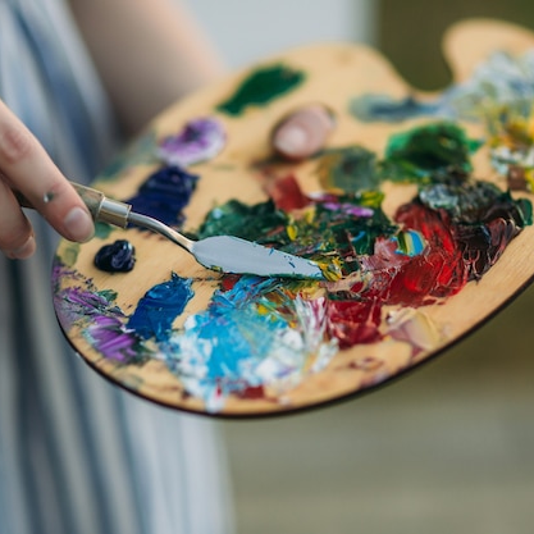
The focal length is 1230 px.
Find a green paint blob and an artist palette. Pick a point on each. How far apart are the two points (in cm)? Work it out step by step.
Green paint blob: pixel (429, 153), depth ≈ 70.8 cm
Artist palette: pixel (346, 213), depth ≈ 66.5 cm
Difference in the image plane ≈ 6.2 cm
Depth difference = 70.8 − 66.5 = 4.3 cm
Total distance = √(difference in the image plane² + depth difference²) = √(6.2² + 4.3²) = 7.5 cm
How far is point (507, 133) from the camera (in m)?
0.718
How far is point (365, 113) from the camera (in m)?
0.761
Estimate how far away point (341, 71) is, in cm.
80.0
